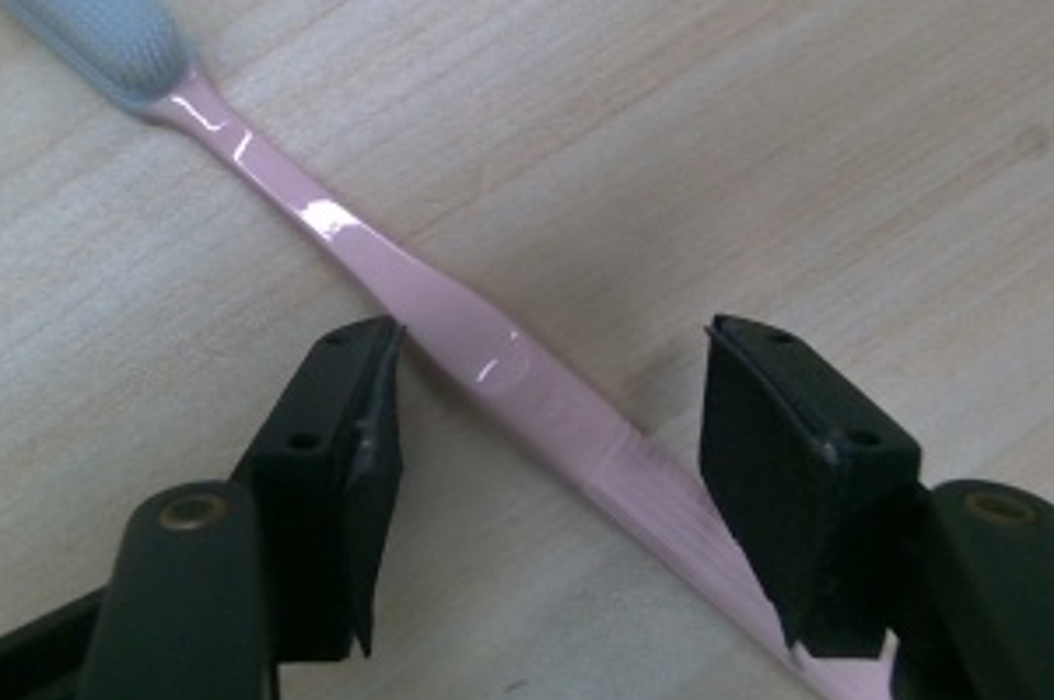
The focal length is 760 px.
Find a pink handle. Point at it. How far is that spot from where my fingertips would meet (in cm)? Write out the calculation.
Where the fingertips would meet: at (544, 380), depth ≈ 11.4 cm
Pink handle: at (534, 393), depth ≈ 11.2 cm
Ahead = object depth - fingertip depth = 11.2 - 11.4 = -0.2 cm
Right of the fingertips ≈ -0.2 cm
Down from the fingertips ≈ 0.2 cm
Straight-line distance = √(ahead² + right² + down²) = √((-0.2)² + (-0.2)² + 0.2²) = 0.3 cm
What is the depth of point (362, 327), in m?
0.104
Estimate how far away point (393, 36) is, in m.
0.104
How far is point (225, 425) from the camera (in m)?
0.104
